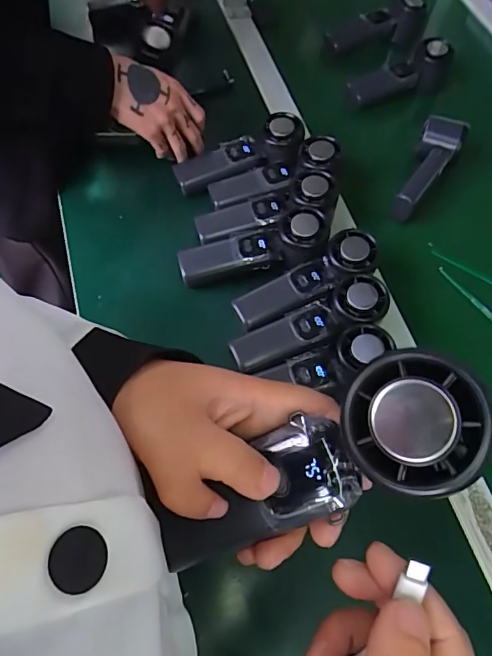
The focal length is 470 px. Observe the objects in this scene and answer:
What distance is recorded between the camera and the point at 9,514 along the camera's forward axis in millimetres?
135

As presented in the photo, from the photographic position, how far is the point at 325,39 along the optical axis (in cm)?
74.8

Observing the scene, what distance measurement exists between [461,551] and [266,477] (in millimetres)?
323

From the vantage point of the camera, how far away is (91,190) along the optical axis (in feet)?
1.868

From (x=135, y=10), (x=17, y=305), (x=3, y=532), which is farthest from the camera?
(x=135, y=10)

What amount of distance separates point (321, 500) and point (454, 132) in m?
0.587

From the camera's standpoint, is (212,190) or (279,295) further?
(212,190)

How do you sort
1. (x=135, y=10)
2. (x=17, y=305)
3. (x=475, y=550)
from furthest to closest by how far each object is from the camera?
(x=135, y=10) > (x=475, y=550) > (x=17, y=305)

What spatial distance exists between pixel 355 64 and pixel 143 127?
0.457 metres

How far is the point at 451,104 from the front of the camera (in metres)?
0.821

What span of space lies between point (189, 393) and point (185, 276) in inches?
12.44

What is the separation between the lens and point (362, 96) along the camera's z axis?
0.677 metres

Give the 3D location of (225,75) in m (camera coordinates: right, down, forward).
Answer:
(-0.031, -0.381, 0.706)

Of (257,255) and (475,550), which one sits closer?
(475,550)

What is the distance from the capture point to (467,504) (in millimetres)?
432

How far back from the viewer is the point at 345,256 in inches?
19.20

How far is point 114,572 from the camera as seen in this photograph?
151mm

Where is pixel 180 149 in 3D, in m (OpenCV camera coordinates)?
(-0.079, -0.214, 0.562)

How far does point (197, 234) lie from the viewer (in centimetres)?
53.7

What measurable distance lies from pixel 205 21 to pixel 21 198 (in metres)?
0.347

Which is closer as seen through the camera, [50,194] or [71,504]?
[71,504]

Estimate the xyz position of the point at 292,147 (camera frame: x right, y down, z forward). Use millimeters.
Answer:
(57, -218, 565)
